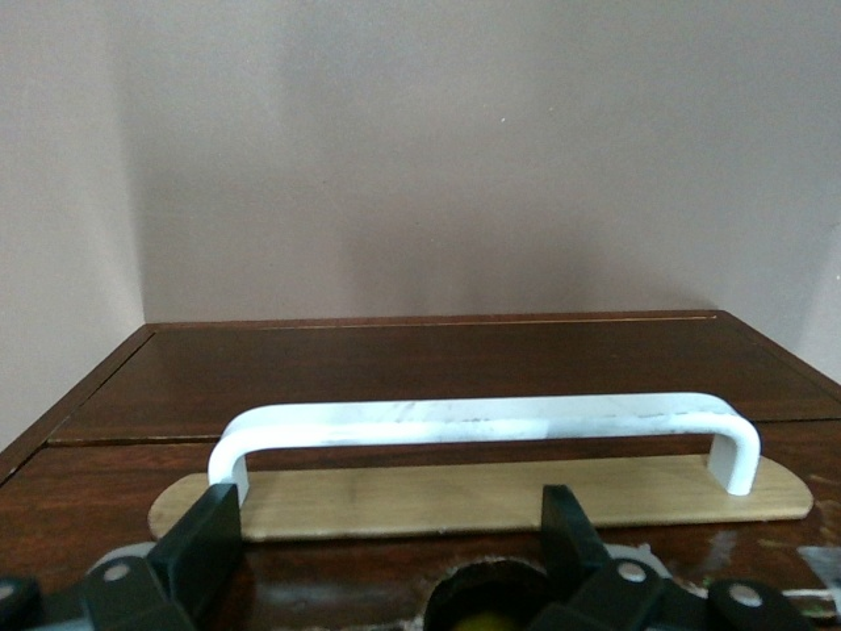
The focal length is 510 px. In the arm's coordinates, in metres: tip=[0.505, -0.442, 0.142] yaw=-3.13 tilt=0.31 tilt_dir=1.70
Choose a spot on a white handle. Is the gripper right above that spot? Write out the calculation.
White handle: at (287, 426)
Spot straight below the gripper: (392, 513)
Offset right in the picture: about -0.030 m
Offset up in the picture: about 0.036 m
Picture right, in the arm's axes = (cos(yaw), sin(yaw)) = (cos(-3.13), sin(-3.13)) = (-1.000, -0.012)
Picture up, in the arm's axes = (-sin(yaw), cos(yaw)) = (0.012, -1.000)
Move = offset right * picture right + offset up * picture up = -0.030 * (-1.000, -0.012) + 0.036 * (0.012, -1.000) = (0.030, -0.036) m
New position = tip + move = (0.505, -0.442) + (0.030, -0.036) = (0.535, -0.478) m
Distance to move = sqrt(0.030^2 + (-0.036)^2) = 0.047 m
Lined up (within 0.02 m)? 0.047 >= 0.02, so no
